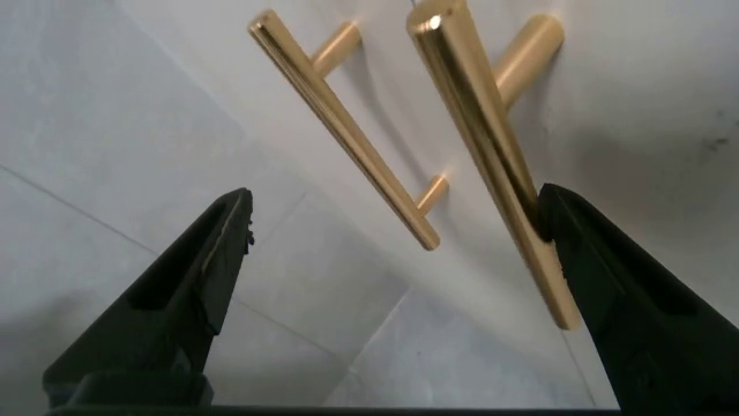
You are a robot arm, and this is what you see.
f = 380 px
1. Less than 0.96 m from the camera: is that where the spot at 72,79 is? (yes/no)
yes
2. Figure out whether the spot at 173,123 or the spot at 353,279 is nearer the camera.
the spot at 173,123
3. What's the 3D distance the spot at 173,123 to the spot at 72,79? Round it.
0.10 m
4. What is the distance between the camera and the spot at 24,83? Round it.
0.37 m
